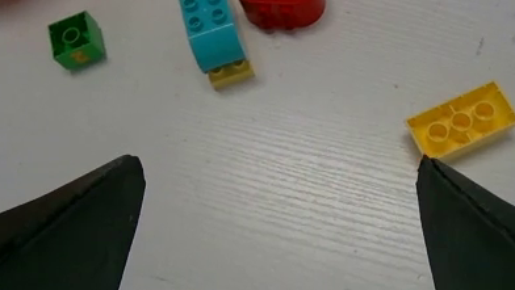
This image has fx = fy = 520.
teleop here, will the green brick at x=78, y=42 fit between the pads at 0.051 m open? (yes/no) yes
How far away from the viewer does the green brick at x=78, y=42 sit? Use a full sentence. Looking through the camera, the green brick at x=78, y=42 is about 0.384 m away.
